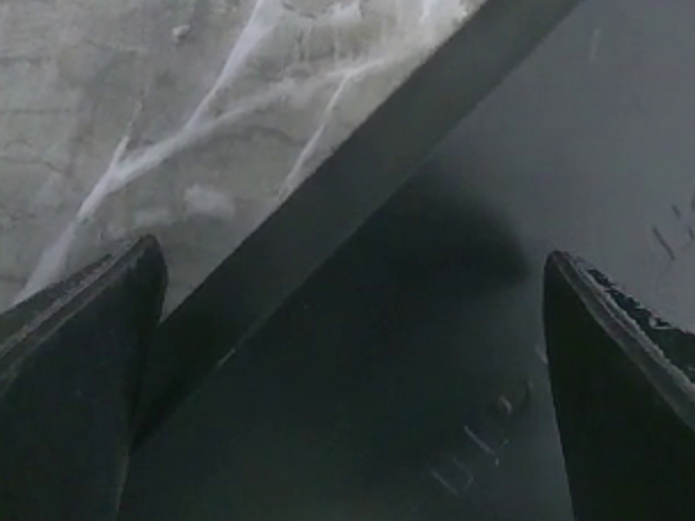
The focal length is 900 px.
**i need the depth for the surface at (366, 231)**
14.0 centimetres.

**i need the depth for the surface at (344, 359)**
14.8 centimetres.

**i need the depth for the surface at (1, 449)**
9.4 centimetres.

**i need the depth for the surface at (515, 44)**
14.4 centimetres.

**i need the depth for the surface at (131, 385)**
13.8 centimetres.

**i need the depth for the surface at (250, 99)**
15.1 centimetres.

